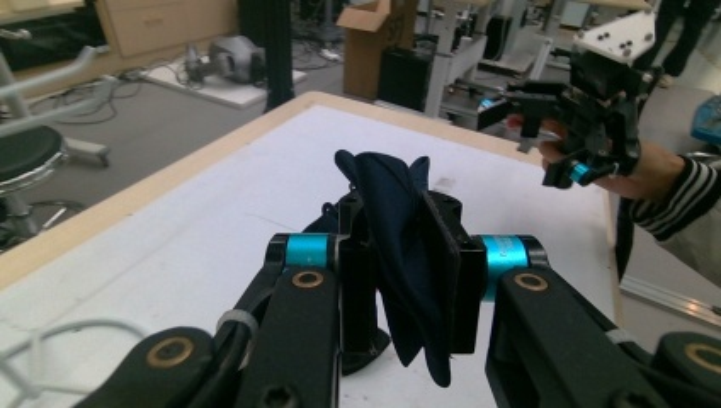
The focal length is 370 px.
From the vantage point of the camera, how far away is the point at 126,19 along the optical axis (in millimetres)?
2367

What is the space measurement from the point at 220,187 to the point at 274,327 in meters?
0.443

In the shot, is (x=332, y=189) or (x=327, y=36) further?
(x=327, y=36)

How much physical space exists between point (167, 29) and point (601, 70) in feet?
9.906

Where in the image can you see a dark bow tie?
[400,247]

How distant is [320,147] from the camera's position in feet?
1.874

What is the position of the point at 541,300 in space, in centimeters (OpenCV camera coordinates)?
(3.3, 1.8, 6.6)

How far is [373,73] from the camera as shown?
89.55 inches

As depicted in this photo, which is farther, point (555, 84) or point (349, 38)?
point (349, 38)

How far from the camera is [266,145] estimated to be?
560mm

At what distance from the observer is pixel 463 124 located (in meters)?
2.207

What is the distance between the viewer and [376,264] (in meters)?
0.088

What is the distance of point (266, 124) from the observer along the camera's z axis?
2.164 ft

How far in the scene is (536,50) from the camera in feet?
11.948

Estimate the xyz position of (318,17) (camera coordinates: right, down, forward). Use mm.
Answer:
(-389, -1761, 3504)

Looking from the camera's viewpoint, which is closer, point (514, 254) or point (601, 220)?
point (514, 254)

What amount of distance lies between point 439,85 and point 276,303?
2151mm

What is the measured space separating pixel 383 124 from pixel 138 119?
1.839m
